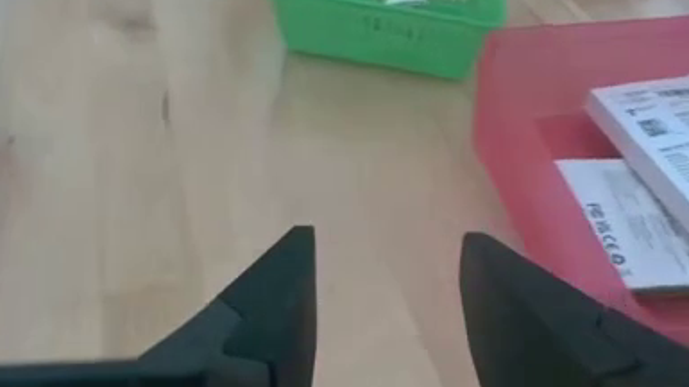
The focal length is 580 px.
| camera depth of point <527, 350> | 0.08 metres |
| camera depth of point <115, 115> | 0.35 metres |
| camera depth of point <52, 312> | 0.27 metres |
| camera depth of point <226, 24> | 0.42 metres |
| camera depth of point <663, 366> | 0.06 metres |
| camera depth of point <283, 192> | 0.32 metres |
| sensor-to-point <231, 15> distance | 0.42 metres |
| point <527, 350> distance from point <115, 115> | 0.32 metres |
